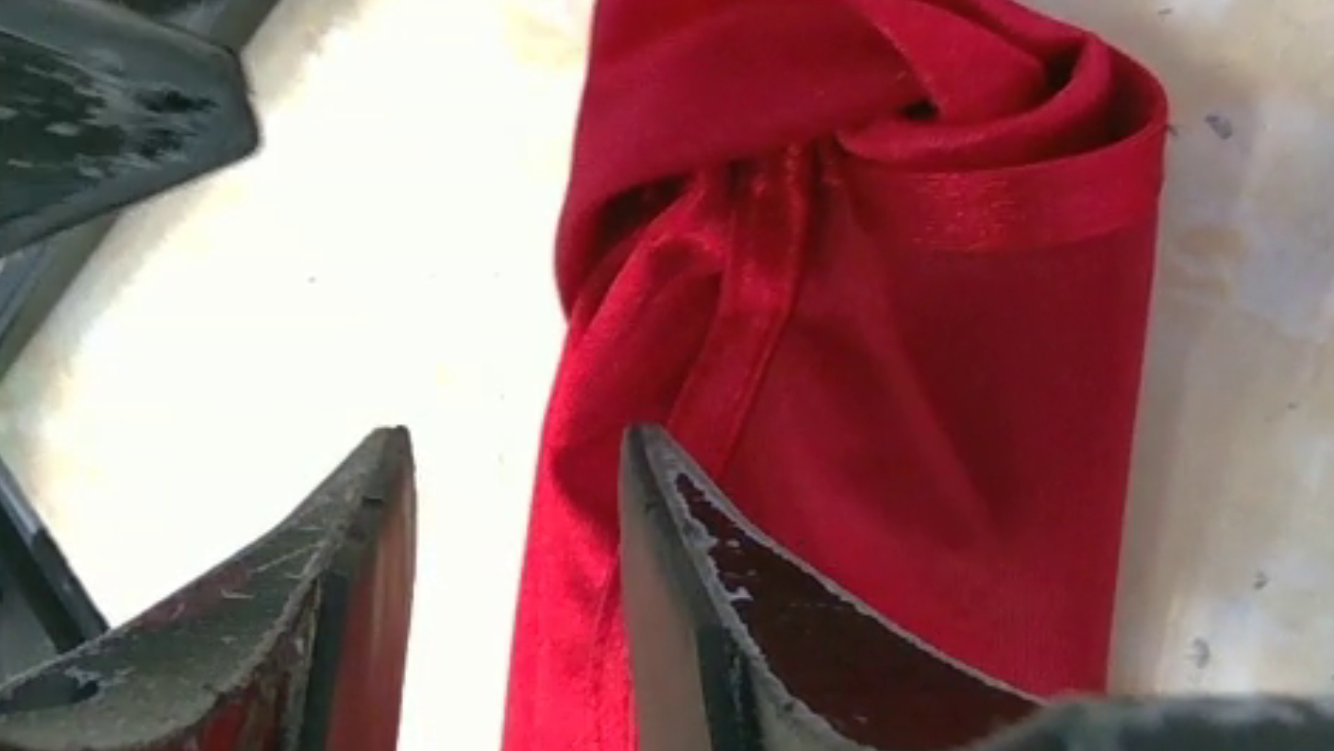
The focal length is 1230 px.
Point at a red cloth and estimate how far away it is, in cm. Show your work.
Position in the image: (862, 216)
Edges: (546, 420), (1121, 500)
Apparent span = √((1121 - 546)² + (500 - 420)²) = 581 px
Actual span ≈ 7.3 cm
Depth = focal length × actual span / apparent span = 1230 × 7.3 / 581 = 15.5 cm
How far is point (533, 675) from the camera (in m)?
0.192
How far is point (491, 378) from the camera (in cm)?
22.6
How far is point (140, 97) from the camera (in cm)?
11.9
